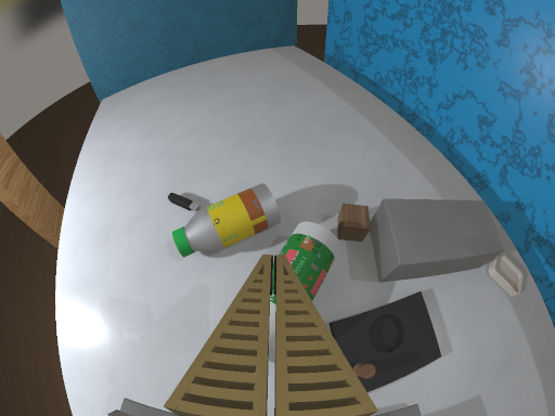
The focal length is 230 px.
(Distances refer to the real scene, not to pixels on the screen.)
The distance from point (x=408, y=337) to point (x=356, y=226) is 12.9 cm.
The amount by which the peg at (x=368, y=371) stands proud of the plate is 2.3 cm.
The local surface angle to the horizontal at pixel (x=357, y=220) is 0 deg.
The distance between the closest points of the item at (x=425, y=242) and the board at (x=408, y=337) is 1.7 cm.
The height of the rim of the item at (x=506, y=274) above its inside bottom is 0.8 cm.
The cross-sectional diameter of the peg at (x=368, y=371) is 1.3 cm.
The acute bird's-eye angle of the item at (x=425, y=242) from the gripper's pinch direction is 0 deg.
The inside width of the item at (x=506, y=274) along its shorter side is 3.6 cm.
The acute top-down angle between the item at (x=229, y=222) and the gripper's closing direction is 29 deg.
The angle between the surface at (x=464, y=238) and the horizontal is 0 deg.
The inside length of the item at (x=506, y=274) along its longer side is 6.5 cm.
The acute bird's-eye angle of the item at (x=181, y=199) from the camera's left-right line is 24 deg.
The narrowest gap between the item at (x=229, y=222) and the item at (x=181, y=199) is 2.4 cm.
